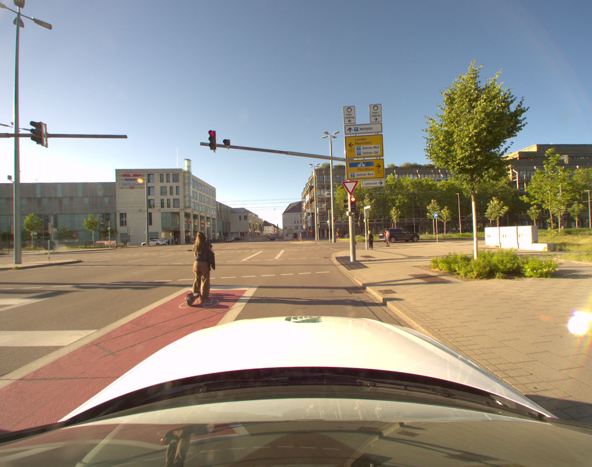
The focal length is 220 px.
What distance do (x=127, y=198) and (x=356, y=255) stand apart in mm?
69554

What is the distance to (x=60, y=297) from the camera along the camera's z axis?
5.59m

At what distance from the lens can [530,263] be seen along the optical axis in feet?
19.6

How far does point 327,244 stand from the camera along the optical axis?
25739mm

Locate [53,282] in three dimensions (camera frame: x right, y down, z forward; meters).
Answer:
(-8.23, 1.65, 7.38)

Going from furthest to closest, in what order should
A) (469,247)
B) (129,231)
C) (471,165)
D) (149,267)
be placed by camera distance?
(129,231), (469,247), (149,267), (471,165)

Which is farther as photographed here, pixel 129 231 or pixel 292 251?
pixel 129 231

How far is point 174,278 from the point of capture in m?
7.68

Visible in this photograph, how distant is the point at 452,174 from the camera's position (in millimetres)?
7707

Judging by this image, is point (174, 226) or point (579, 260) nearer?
point (579, 260)

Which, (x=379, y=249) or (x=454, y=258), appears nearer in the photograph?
(x=454, y=258)

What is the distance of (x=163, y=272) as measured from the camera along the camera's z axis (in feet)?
29.9

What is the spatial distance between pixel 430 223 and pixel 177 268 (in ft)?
244

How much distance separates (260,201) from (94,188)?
56275 mm

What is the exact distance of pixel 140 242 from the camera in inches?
2385

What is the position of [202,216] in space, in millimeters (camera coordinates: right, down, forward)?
(-33877, -5462, 77243)

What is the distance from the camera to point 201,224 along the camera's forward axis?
73.6 metres

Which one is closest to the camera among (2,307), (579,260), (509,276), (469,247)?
(2,307)

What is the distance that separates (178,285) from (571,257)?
534 inches

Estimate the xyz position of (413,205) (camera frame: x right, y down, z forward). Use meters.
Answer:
(31.89, -7.36, 62.02)

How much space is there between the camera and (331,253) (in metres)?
15.9

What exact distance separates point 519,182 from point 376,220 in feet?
151

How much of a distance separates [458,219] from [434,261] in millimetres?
77276
